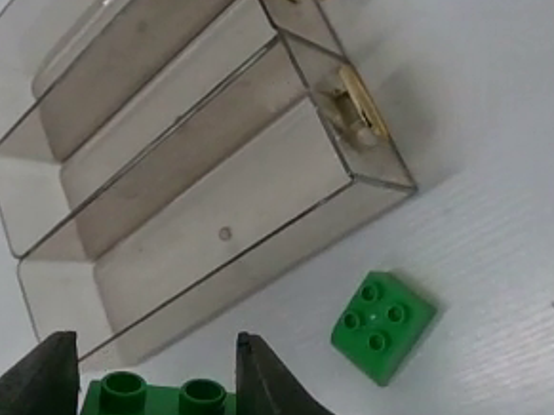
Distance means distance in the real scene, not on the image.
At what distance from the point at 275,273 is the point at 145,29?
174 millimetres

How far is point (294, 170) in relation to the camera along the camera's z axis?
0.408 meters

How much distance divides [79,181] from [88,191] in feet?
0.042

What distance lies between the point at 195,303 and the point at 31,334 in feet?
0.627

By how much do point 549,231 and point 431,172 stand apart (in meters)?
0.060

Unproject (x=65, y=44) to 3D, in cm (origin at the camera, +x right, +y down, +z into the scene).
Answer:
(-15.1, -11.6, 52.8)

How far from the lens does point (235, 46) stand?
439 mm

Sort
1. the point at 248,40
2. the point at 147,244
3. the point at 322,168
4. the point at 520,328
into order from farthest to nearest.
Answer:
1. the point at 147,244
2. the point at 248,40
3. the point at 322,168
4. the point at 520,328

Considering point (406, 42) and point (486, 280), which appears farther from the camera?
point (406, 42)

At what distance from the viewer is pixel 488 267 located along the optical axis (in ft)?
1.134

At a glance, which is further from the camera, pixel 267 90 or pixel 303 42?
pixel 267 90

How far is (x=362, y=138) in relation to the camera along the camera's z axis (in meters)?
0.343

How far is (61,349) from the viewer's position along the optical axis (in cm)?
13.0

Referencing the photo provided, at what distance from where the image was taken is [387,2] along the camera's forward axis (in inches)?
15.22

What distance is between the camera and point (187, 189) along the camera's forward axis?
0.450 m

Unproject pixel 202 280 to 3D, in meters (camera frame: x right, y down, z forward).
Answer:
(-0.037, 0.036, 0.366)

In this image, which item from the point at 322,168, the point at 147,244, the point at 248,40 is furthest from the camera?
the point at 147,244

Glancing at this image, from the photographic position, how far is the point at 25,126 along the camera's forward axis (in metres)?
0.466

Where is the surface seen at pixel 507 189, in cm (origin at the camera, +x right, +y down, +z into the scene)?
(10.0, -0.7, 34.4)

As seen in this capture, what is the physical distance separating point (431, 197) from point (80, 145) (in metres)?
0.256

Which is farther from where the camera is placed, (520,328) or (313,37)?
(313,37)

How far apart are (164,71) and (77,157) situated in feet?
0.309

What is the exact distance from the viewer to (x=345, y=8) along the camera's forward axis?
1.314 ft
